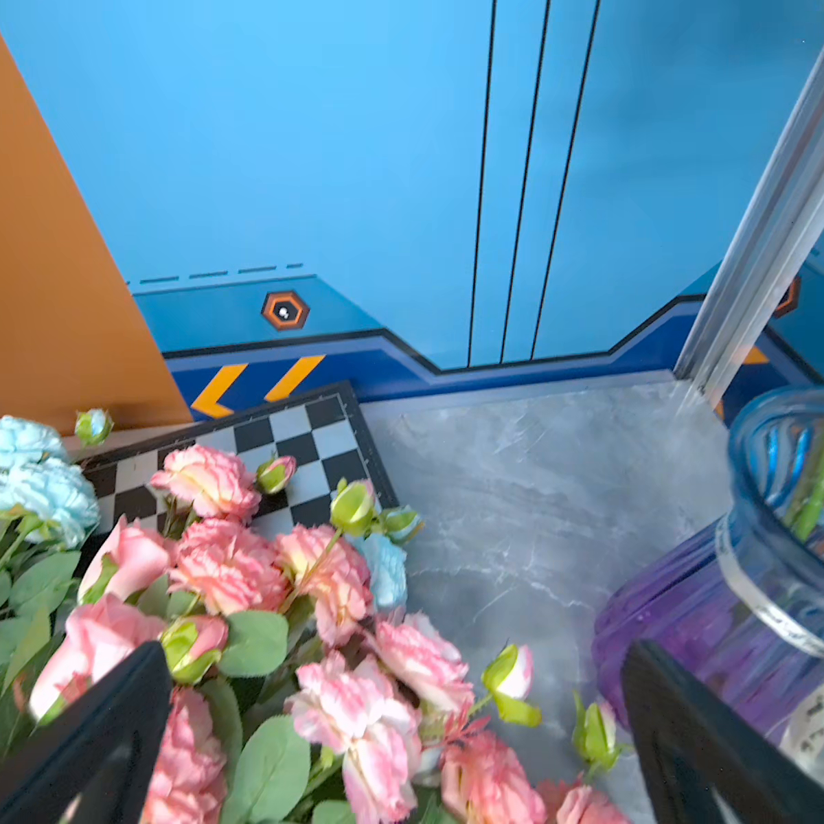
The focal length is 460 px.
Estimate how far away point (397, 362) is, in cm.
51.3
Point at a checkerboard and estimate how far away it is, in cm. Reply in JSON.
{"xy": [311, 427], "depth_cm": 44.8}
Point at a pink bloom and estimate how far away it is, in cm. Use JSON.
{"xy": [224, 568], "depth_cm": 25.1}
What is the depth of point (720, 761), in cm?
6.8
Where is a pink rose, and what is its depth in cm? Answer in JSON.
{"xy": [206, 476], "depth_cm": 33.5}
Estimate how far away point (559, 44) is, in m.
0.332
